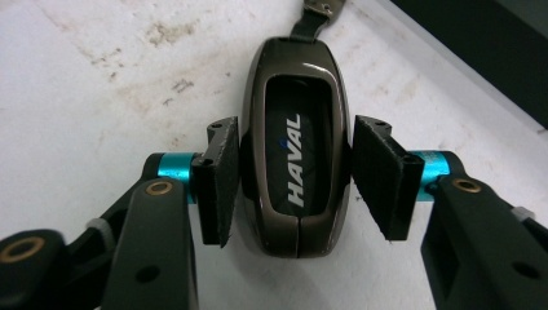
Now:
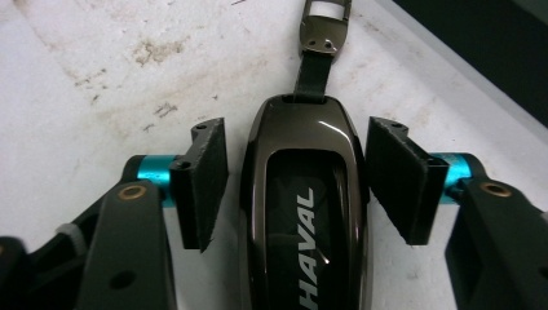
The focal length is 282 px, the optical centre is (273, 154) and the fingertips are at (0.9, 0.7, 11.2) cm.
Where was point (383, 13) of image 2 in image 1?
[371, 2]
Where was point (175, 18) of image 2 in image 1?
[183, 2]
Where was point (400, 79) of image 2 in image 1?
[389, 58]
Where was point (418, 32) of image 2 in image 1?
[401, 19]
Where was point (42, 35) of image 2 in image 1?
[51, 16]
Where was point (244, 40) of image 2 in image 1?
[251, 24]
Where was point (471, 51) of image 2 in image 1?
[447, 34]
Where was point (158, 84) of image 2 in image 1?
[173, 62]
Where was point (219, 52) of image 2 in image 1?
[228, 34]
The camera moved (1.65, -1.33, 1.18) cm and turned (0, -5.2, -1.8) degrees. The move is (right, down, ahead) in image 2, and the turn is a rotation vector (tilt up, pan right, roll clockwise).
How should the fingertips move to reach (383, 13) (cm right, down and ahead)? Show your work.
Same point in image 1: (371, 2)
Lens distortion: small
Without the rotation = (371, 2) rotated by (0, 5.2, 1.8) degrees = (406, 0)
Disparity in x = 406 − 383 = 23 px
Pixels from centre = 406 − 273 = 133 px
Depth = (focal length × move right − pixels from centre × move ahead) ÷ disparity = (282 × 1.65 − 133 × 1.18) ÷ 23 = (465.3 − 156.94) ÷ 23 = 308.36 ÷ 23 = 13.4 cm
Right of the camera = (x − centre x) × depth ÷ focal length = (383 − 273) × 13.4 ÷ 282 = 5.2 cm
Down from the camera = (y − centre y) × depth ÷ focal length = (13 − 154) × 13.4 ÷ 282 = -6.7 cm
Offset = (right, down, depth) − fingertips = (5.2, -6.7, 13.4) − (0.9, 0.7, 11.2) = (4.3, -7.4, 2.2) cm
If I closed now, would that point be between the fingertips? no
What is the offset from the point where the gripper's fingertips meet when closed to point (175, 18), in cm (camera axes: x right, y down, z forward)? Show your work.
Same point in image 1: (183, 2)
Lens distortion: small
Without the rotation = (183, 2) rotated by (0, 5.2, 1.8) degrees = (215, 3)
Disparity in x = 215 − 175 = 40 px
Pixels from centre = 215 − 273 = -58 px
Depth = (focal length × move right − pixels from centre × move ahead) ÷ disparity = (282 × 1.65 − (-58) × 1.18) ÷ 40 = (465.3 − (-68.44)) ÷ 40 = 533.74 ÷ 40 = 13.3 cm
Right of the camera = (x − centre x) × depth ÷ focal length = (175 − 273) × 13.3 ÷ 282 = -4.6 cm
Down from the camera = (y − centre y) × depth ÷ focal length = (18 − 154) × 13.3 ÷ 282 = -6.4 cm
Offset = (right, down, depth) − fingertips = (-4.6, -6.4, 13.3) − (0.9, 0.7, 11.2) = (-5.5, -7.1, 2.1) cm
If I closed now, would that point be between the fingertips? no
